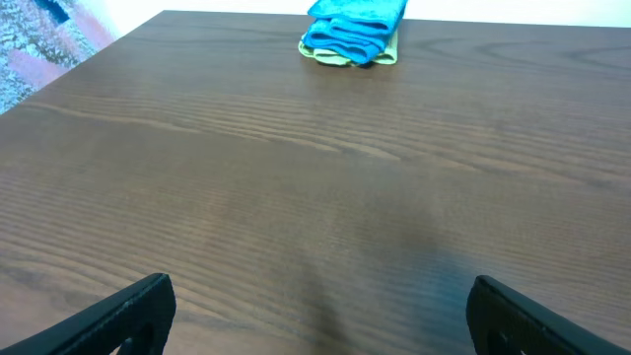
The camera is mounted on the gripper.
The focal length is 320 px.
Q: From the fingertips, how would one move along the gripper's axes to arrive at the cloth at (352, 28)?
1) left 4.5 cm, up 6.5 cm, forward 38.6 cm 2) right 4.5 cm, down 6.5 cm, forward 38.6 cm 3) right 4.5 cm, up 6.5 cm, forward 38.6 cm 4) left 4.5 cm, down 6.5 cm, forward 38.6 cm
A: 3
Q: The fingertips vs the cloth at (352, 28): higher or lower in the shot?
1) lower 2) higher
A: 1
